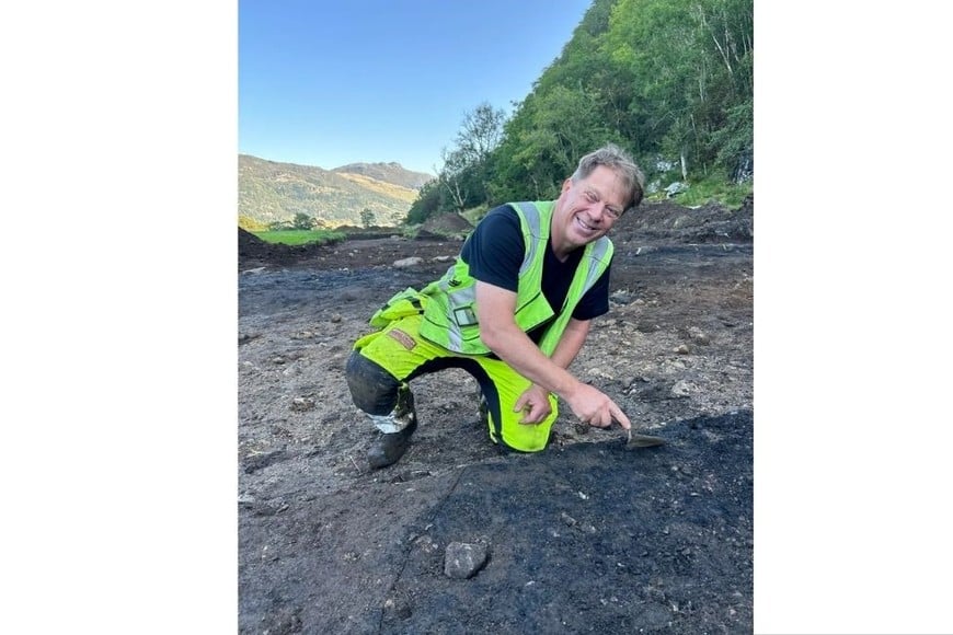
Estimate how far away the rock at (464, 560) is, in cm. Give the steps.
Edges: (444, 558), (489, 558)
Real span ≈ 8.9 cm
Apparent span = 489 - 444 = 45 px
Focal length ≈ 480 px
Depth = focal length × real span / apparent span = 480 × 8.9 / 45 = 94.9 cm
